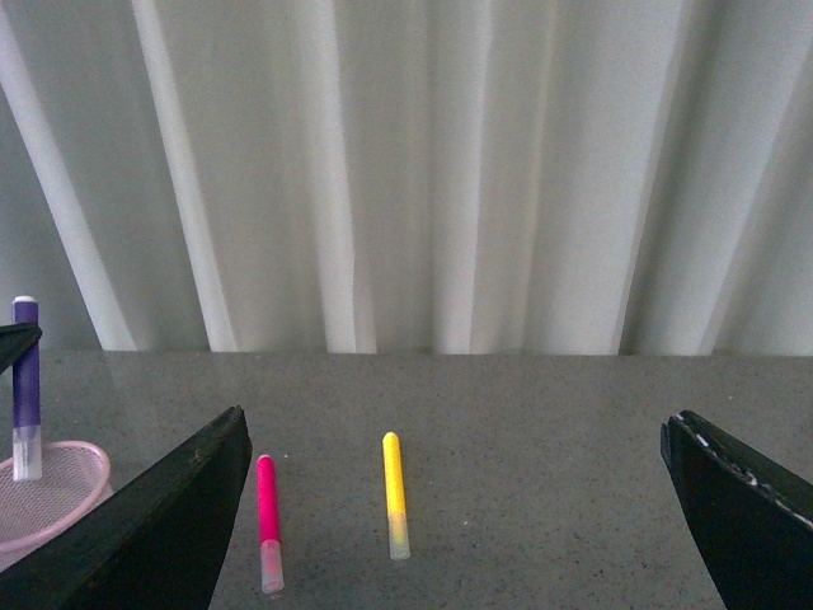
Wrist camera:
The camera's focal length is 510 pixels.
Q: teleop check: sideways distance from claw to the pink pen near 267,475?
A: left by 136mm
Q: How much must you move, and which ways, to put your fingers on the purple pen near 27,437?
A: left by 251mm; down by 161mm; forward by 160mm
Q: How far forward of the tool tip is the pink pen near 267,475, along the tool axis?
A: about 247mm
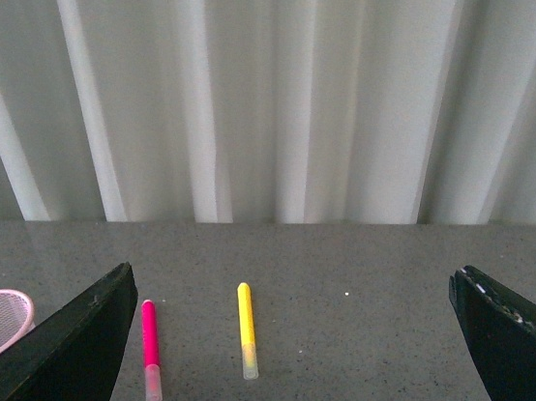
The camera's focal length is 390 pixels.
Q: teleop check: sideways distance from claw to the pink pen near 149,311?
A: left by 138mm
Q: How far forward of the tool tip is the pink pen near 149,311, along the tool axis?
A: about 255mm
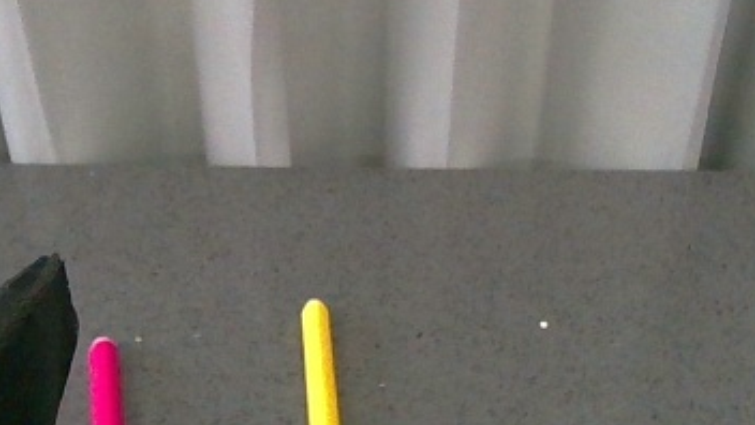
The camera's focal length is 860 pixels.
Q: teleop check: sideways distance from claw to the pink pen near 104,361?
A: left by 139mm
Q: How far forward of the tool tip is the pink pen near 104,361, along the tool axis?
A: about 256mm
